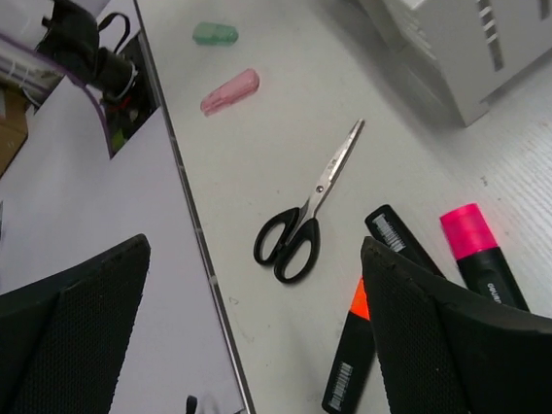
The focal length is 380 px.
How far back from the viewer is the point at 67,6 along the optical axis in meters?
0.485

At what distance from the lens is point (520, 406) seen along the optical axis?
0.062m

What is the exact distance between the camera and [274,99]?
1.345ft

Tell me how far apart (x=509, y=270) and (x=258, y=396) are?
0.718 ft

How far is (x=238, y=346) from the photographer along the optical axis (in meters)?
0.349

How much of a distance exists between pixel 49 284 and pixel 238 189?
1.028 feet

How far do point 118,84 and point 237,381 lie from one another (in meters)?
0.453

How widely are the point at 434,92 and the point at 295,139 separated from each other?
132 millimetres

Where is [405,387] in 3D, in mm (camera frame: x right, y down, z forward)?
(35, 49, 104)

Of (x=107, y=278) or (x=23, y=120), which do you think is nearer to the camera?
(x=107, y=278)

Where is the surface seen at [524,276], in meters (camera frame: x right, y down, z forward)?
(0.154, 0.043, 0.236)

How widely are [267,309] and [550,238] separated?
0.717 feet

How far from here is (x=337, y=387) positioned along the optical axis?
27.3cm

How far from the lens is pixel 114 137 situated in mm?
591

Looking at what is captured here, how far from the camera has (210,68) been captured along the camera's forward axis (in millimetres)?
497

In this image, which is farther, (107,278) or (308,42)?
(308,42)

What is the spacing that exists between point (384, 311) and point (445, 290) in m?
0.030

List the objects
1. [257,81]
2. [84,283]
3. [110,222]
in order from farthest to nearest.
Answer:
[110,222]
[257,81]
[84,283]

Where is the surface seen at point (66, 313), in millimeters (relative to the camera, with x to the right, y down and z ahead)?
(-49, 25, 89)

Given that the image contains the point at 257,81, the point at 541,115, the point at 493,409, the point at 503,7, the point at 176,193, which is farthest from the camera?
the point at 176,193

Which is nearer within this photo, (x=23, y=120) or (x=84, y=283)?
(x=84, y=283)

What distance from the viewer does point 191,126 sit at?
19.07 inches

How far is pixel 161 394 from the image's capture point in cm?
38.5
